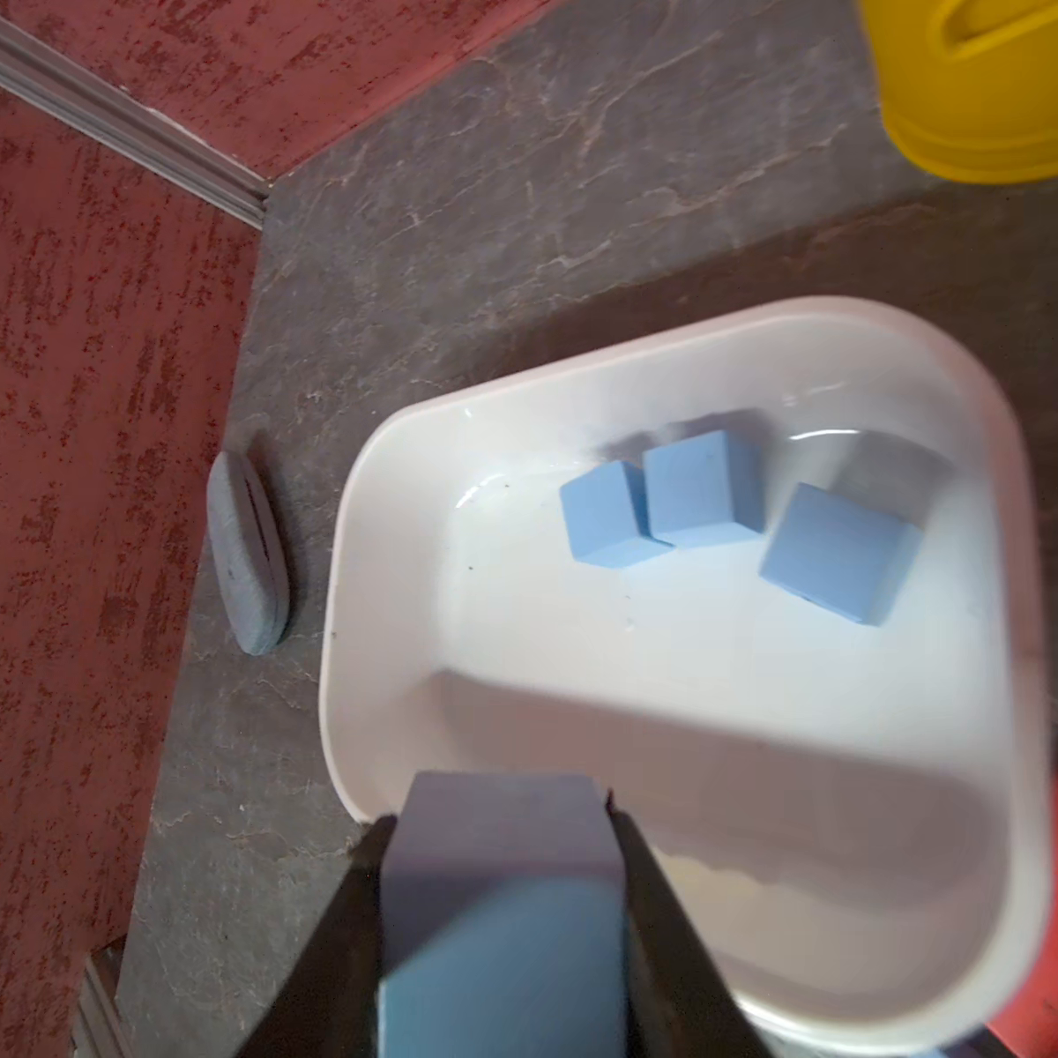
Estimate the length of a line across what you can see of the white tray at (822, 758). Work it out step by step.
Physical size ≈ 24.3 cm
Edges: (320, 687), (1044, 670)
Apparent size = √((1044 - 320)² + (687 - 670)²) = 724 px
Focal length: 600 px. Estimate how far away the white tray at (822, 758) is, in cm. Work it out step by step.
Distance = focal length × physical size / apparent size = 600 × 24.3 / 724 = 20.1 cm
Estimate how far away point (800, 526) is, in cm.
17.5
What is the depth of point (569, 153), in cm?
30.8
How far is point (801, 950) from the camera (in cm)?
15.2
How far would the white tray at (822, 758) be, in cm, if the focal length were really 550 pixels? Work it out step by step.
Distance = focal length × physical size / apparent size = 550 × 24.3 / 724 = 18.5 cm
